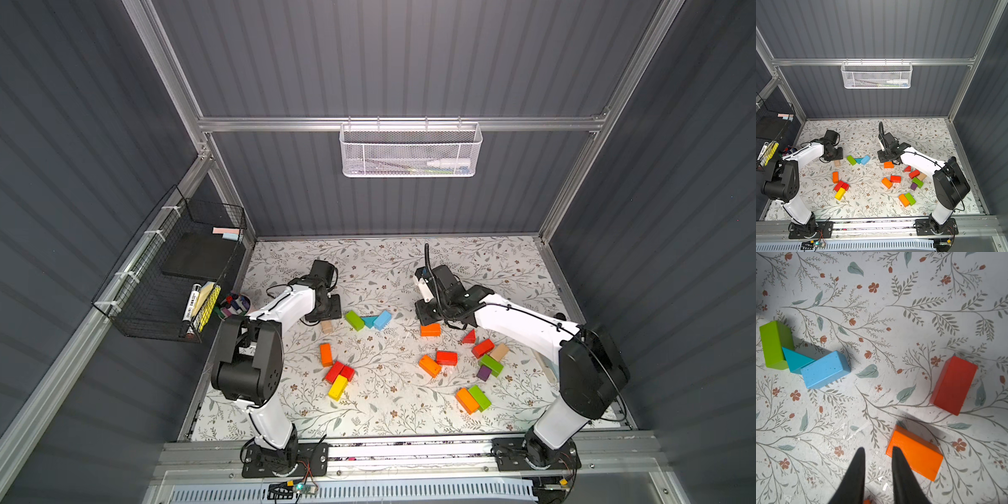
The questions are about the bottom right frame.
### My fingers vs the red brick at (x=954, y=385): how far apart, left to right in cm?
Right by 8.6 cm.

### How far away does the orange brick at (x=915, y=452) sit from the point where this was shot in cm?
Around 16.1 cm.

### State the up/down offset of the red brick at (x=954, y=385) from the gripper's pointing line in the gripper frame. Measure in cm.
Up by 0.5 cm.

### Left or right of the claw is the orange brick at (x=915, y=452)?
Right.

